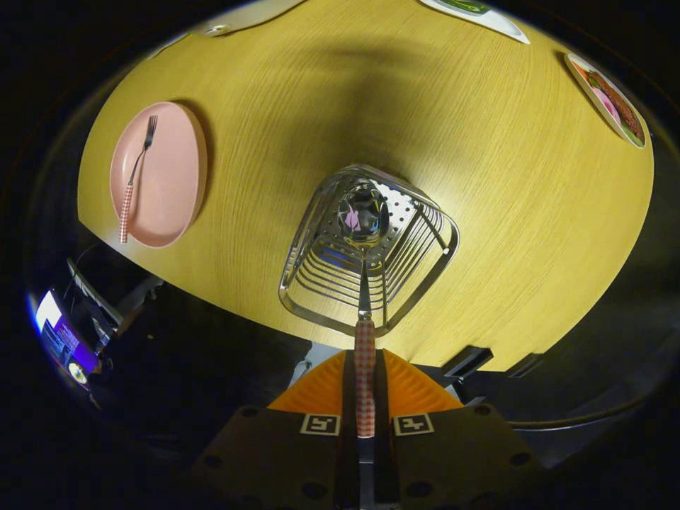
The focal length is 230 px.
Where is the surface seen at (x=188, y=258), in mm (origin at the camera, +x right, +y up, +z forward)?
(-206, -2, 266)

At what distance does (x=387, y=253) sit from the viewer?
213 mm

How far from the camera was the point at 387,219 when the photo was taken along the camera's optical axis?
192 millimetres

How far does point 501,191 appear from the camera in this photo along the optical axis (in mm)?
171

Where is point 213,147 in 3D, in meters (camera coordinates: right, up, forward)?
(-0.136, 0.128, 0.192)

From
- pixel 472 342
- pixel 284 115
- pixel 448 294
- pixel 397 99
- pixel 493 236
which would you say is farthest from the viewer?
pixel 472 342

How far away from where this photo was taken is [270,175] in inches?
7.94

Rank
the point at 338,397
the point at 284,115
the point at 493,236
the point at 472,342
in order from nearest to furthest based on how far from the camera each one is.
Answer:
1. the point at 338,397
2. the point at 284,115
3. the point at 493,236
4. the point at 472,342

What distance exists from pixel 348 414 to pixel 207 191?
25.7cm

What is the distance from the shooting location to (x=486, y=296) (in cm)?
23.0

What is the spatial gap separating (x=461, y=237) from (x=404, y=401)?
180 millimetres

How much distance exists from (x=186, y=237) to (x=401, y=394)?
295 mm

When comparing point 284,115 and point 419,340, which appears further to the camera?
point 419,340

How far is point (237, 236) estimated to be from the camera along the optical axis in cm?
23.8

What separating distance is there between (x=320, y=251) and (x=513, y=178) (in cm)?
20.5

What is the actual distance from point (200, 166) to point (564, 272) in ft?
1.440

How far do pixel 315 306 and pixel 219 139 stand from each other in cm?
24.2

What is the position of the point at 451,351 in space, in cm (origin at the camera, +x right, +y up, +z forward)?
(16.0, -16.3, 28.5)

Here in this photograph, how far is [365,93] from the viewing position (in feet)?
0.498

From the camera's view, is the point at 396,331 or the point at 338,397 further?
the point at 396,331

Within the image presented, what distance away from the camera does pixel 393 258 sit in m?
0.216

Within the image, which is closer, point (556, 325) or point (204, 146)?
point (204, 146)

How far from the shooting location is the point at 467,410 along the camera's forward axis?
56 millimetres
